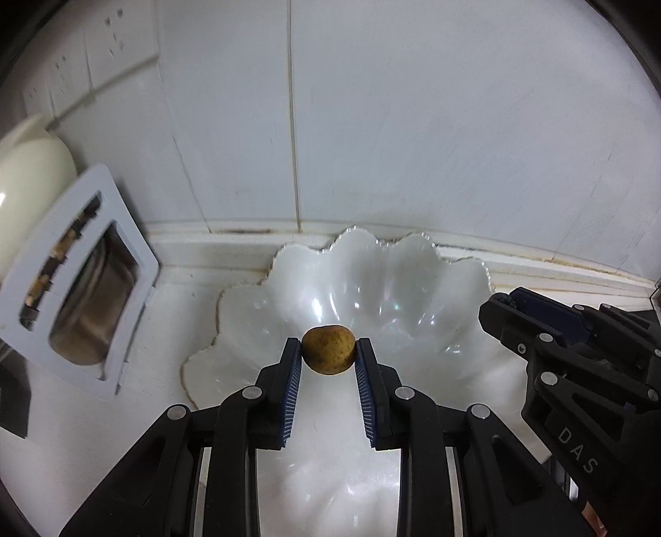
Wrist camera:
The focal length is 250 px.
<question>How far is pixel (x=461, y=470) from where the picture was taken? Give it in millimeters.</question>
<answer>The range from the camera to pixel (x=461, y=470) is 53 mm.</answer>
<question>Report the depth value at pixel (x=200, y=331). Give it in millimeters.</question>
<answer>From the viewpoint of this photo, pixel (x=200, y=331) is 236 mm away.</answer>
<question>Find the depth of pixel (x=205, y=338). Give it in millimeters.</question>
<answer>The distance from the camera to pixel (x=205, y=338) is 231 mm.</answer>
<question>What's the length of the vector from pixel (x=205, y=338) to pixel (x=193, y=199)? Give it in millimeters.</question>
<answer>The distance separating pixel (x=205, y=338) and pixel (x=193, y=199) is roughly 142 mm.</answer>
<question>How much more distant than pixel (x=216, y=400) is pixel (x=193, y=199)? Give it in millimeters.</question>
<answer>Measured from the camera, pixel (x=193, y=199) sits behind pixel (x=216, y=400) by 80 mm.</answer>
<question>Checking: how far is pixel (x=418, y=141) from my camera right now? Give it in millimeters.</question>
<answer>In this image, the depth of pixel (x=418, y=141) is roughly 170 mm.</answer>
